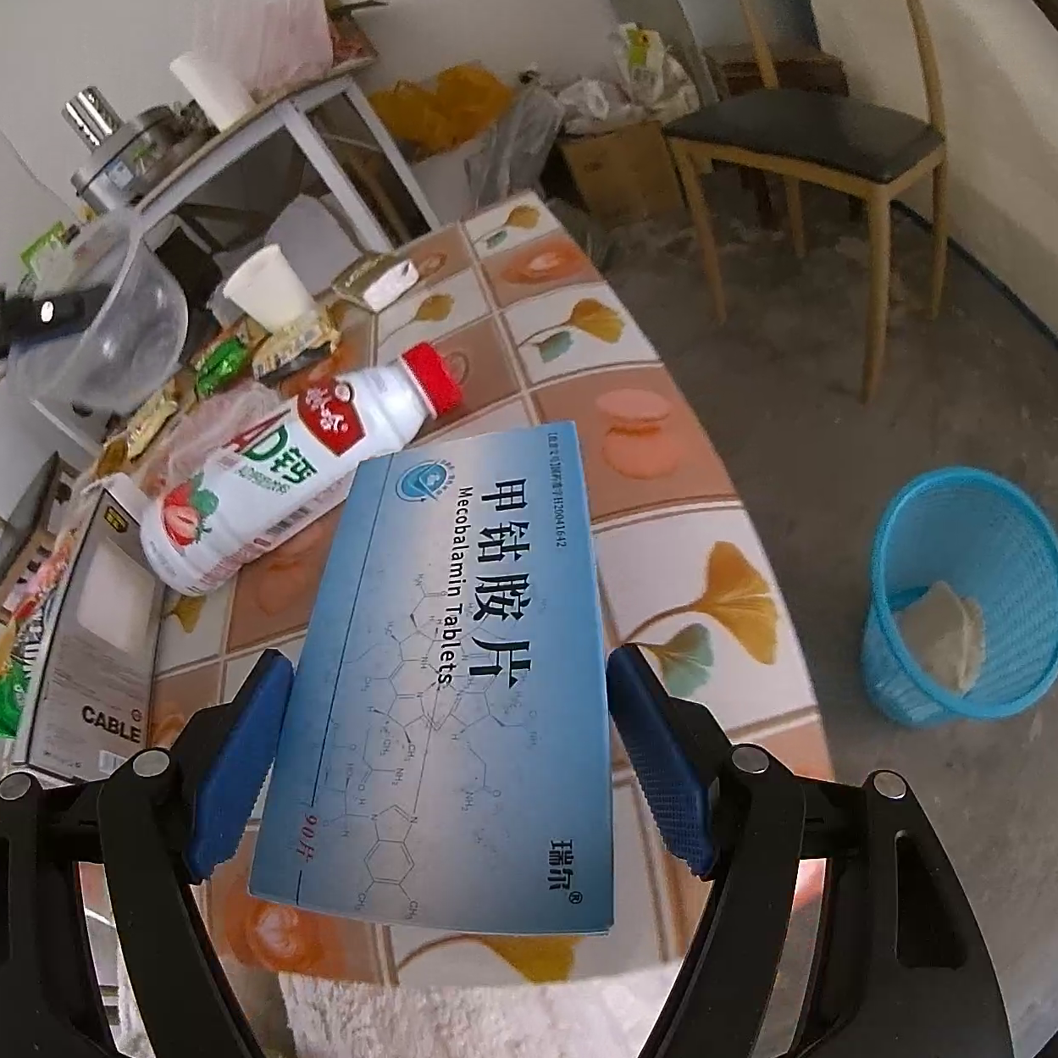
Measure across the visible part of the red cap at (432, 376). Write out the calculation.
True span ≈ 4.0 cm
Edge pixels: (414, 346), (452, 409)
Span in pixels = √((452 - 414)² + (409 - 346)²) = 74 px
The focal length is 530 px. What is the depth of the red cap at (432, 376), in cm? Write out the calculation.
Depth = focal length × true span / span in pixels = 530 × 4.0 / 74 = 28.6 cm
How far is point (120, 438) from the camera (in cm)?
60.1
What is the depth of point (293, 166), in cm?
148.2
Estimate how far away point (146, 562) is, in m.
0.32
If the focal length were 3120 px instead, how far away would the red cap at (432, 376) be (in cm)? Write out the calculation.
Depth = focal length × true span / span in pixels = 3120 × 4.0 / 74 = 168.6 cm
